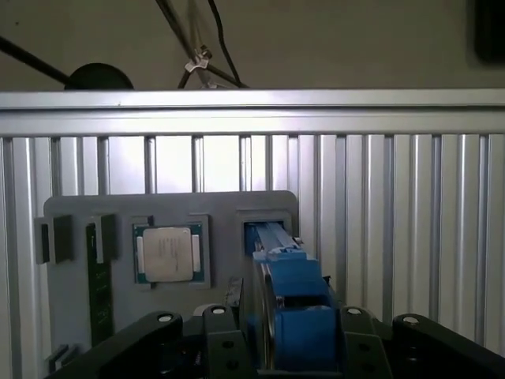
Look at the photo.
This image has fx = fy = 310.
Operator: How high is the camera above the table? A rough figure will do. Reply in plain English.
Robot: The camera is at 26 cm.
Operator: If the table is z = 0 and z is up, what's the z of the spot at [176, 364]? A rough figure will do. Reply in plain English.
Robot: It's 16 cm up.
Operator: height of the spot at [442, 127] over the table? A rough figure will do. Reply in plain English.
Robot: It's 0 cm up.
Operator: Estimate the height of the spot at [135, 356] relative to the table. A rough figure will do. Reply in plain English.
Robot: Its height is 17 cm.
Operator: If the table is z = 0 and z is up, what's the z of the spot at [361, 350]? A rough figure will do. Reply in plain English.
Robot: Its height is 17 cm.
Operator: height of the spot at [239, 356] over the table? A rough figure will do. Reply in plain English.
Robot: Its height is 18 cm.
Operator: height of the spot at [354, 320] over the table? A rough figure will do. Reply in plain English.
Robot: It's 16 cm up.
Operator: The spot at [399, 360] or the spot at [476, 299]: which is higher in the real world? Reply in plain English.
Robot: It's the spot at [399, 360].
